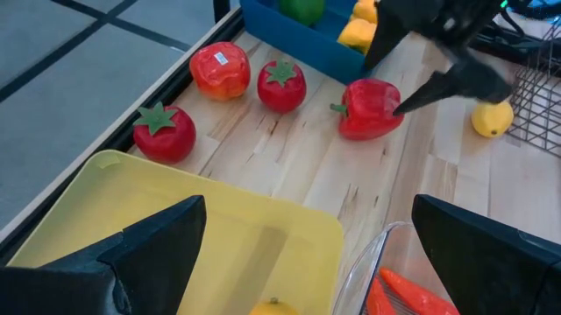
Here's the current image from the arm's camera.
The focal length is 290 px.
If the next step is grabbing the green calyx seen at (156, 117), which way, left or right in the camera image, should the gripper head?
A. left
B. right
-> A
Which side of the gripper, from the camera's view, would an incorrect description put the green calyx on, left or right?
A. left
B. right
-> B
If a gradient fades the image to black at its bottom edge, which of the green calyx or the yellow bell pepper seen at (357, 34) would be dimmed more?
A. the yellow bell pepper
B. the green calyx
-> B
